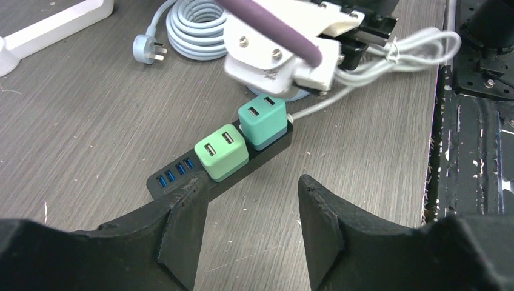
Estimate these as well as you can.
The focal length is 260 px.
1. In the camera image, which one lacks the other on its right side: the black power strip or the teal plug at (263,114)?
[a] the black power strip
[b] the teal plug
b
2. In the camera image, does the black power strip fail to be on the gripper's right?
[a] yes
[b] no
a
